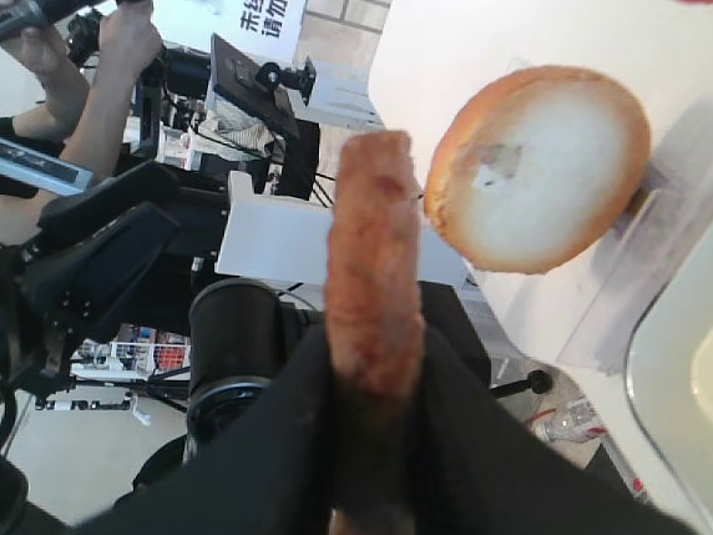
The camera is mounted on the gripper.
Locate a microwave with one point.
I don't see any microwave in this image.

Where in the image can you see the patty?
373,284

